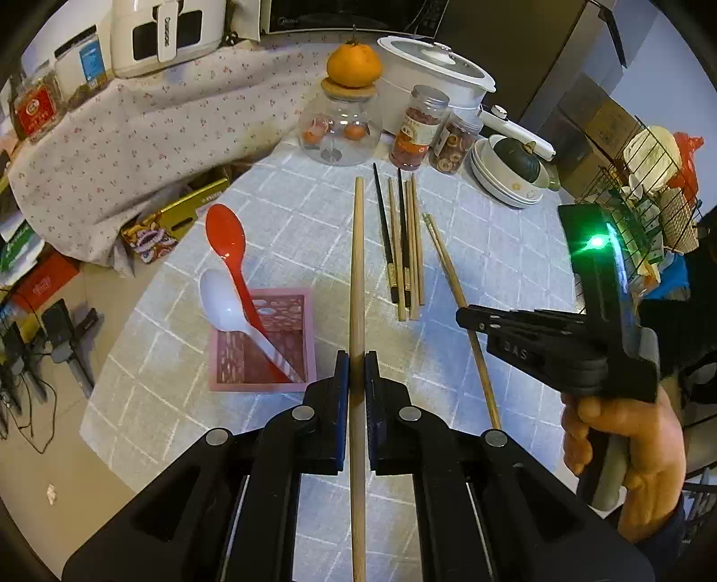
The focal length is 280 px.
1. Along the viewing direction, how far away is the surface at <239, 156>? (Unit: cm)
52.1 cm.
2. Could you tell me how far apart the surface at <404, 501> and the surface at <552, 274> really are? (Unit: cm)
44.4 cm.
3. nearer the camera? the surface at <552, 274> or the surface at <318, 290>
The surface at <318, 290>.
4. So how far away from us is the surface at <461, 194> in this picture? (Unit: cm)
44.8 cm.
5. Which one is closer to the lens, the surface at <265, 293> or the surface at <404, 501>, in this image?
The surface at <265, 293>.
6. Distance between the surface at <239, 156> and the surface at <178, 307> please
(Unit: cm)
40.7 cm.
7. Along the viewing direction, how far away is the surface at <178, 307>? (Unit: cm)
27.7 cm.
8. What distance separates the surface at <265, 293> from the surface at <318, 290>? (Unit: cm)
12.2 cm.
